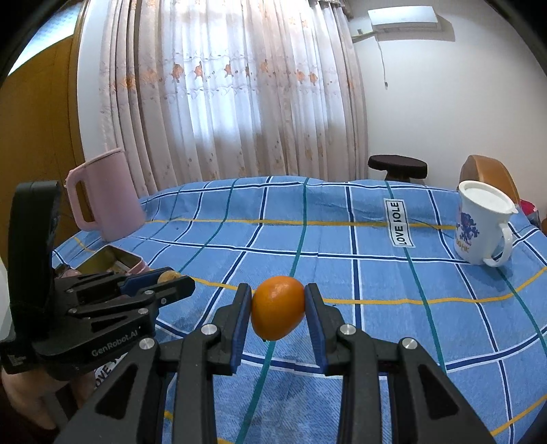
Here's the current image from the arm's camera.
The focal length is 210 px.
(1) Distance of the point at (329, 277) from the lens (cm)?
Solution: Around 23.5 centimetres.
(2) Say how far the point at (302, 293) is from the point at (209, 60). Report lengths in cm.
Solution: It comes to 143.0 centimetres.
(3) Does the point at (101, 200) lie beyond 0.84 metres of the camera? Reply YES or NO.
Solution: NO
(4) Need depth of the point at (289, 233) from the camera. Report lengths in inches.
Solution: 13.0 inches or so.
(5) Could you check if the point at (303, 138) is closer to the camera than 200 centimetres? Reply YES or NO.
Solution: YES
